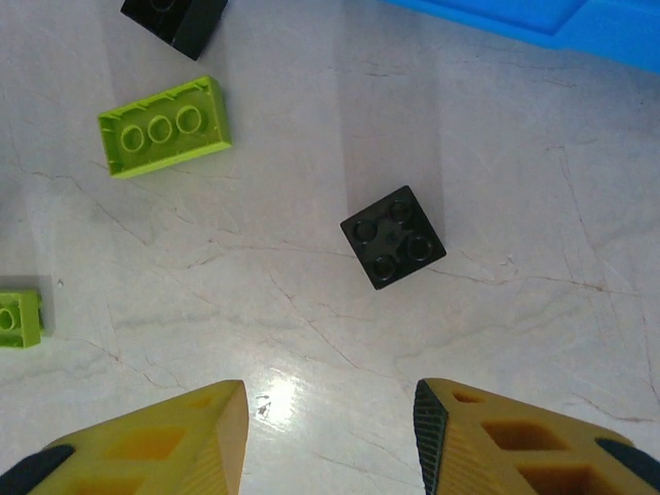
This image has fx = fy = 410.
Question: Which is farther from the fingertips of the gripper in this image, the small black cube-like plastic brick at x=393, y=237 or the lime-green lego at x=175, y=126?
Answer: The lime-green lego

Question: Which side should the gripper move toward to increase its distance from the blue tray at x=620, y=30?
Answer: Left

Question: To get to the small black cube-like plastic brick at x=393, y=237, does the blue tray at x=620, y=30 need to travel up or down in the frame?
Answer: Down

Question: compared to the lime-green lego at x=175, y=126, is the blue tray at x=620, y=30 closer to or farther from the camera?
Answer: Closer

